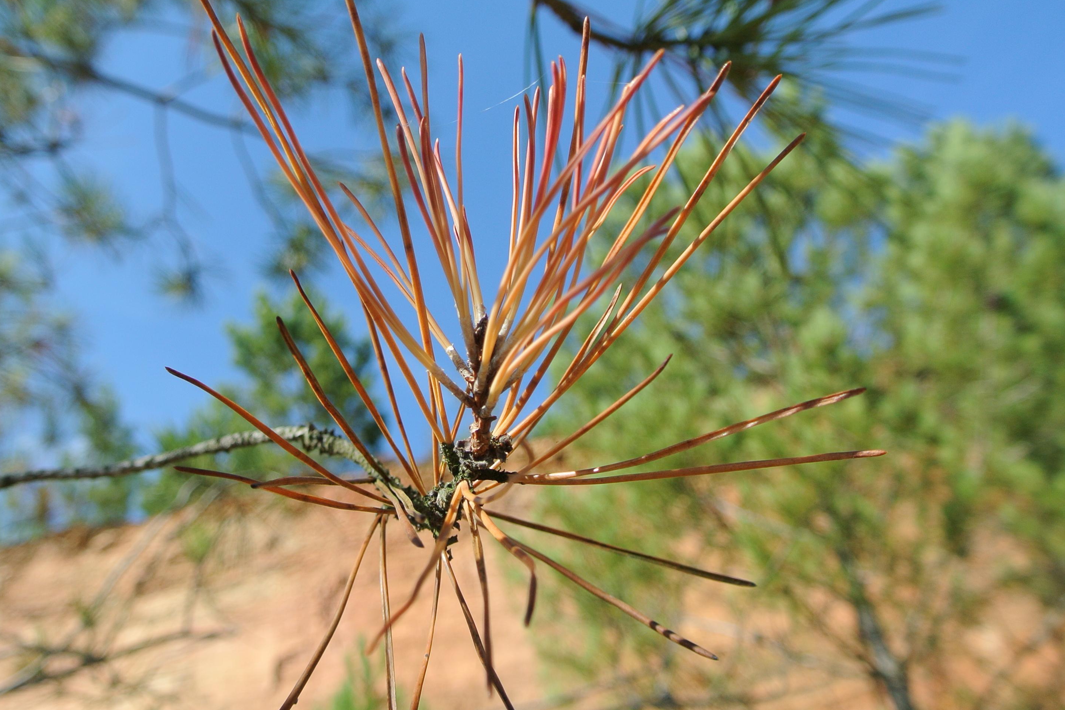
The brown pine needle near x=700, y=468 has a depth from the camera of 14.0 cm.
